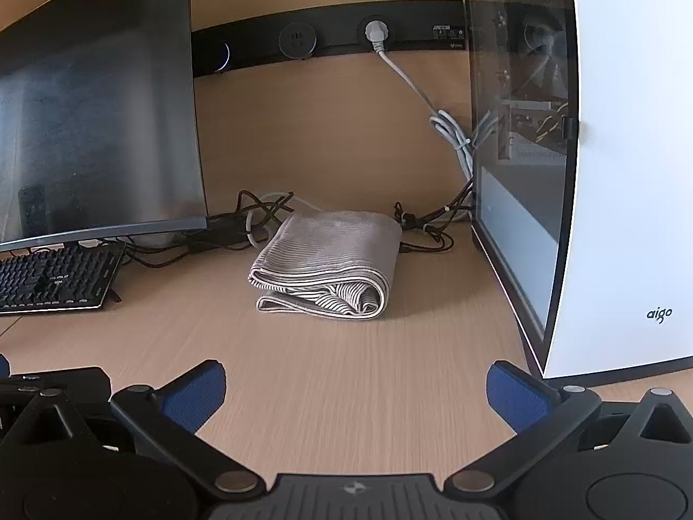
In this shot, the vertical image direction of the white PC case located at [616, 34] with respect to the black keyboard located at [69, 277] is up.
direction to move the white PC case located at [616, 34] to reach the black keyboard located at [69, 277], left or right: left
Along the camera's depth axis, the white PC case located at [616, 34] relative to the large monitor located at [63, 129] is closer.
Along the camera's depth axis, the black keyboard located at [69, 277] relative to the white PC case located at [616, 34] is farther.
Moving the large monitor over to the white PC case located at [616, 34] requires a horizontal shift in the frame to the right.
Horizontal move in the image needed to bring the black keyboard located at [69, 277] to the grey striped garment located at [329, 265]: right.
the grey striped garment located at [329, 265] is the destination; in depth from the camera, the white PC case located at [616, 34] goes farther
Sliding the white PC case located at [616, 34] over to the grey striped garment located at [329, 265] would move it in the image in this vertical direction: down.
